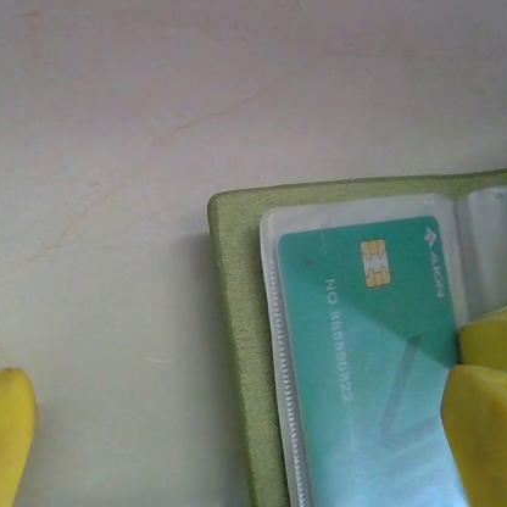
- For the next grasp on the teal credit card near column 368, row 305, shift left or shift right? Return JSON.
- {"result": "right"}
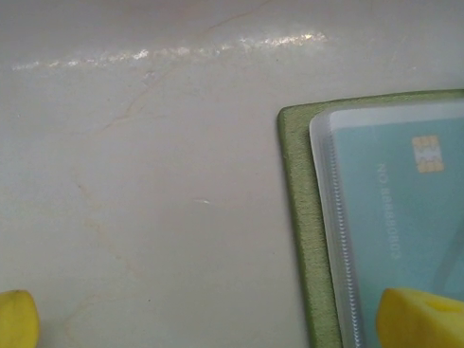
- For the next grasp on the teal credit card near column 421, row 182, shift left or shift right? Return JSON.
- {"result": "right"}
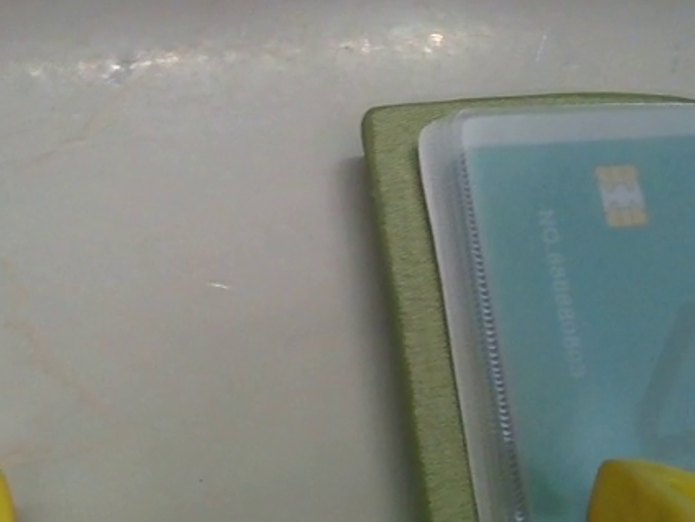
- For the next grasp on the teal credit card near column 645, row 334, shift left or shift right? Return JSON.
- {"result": "right"}
